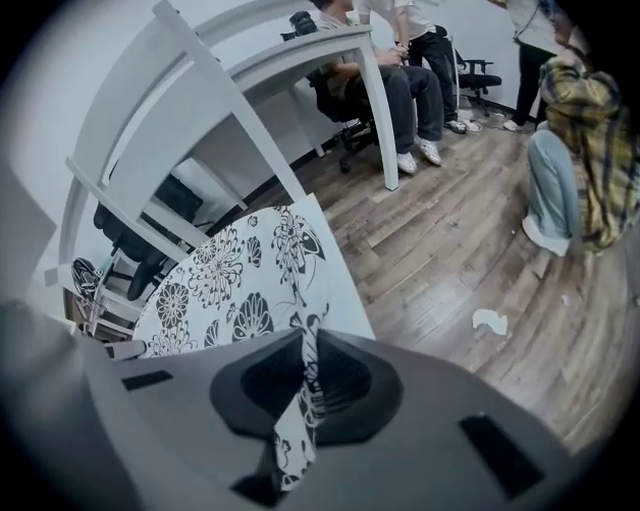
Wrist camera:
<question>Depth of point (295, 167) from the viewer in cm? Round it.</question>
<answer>roughly 131 cm</answer>
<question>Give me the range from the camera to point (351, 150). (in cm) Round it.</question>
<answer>roughly 109 cm</answer>
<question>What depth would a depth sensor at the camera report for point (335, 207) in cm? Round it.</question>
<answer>roughly 88 cm</answer>
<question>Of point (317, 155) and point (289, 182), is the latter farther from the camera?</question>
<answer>no</answer>
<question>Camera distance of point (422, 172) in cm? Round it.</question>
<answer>roughly 76 cm</answer>
